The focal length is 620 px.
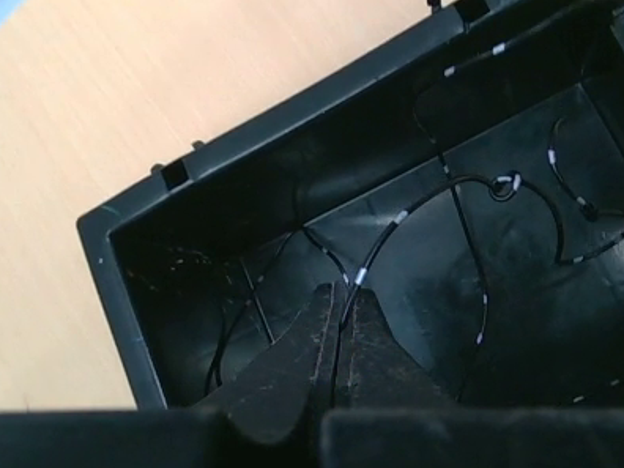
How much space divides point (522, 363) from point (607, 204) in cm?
6.1

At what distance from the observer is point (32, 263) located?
28.2 cm

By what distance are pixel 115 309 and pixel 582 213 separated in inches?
5.83

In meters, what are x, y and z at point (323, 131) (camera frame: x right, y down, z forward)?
(0.003, -0.027, 0.162)

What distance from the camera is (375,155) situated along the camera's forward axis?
0.194 metres

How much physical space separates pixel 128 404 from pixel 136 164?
0.099m

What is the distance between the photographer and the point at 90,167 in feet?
0.908

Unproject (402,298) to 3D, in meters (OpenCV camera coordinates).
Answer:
(0.033, 0.023, 0.219)

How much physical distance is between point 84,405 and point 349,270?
0.128m

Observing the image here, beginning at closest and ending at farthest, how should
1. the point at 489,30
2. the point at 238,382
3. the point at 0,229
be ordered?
the point at 238,382 → the point at 489,30 → the point at 0,229

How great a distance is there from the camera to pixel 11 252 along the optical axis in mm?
287

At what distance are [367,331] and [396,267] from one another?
11.4 cm

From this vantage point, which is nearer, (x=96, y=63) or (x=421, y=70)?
(x=421, y=70)

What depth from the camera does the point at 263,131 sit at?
159mm

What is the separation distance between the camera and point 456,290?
213 mm

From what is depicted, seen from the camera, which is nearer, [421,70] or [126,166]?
[421,70]

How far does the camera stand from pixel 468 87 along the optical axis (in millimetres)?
173

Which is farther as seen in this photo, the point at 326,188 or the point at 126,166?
the point at 126,166

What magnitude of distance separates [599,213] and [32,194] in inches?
9.35

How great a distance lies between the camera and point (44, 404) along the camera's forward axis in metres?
0.272

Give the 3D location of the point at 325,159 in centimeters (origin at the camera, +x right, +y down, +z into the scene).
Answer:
(0.4, -2.2, 18.1)

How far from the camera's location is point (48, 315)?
27.6 centimetres

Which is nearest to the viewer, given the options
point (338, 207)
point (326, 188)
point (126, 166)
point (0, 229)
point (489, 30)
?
point (489, 30)
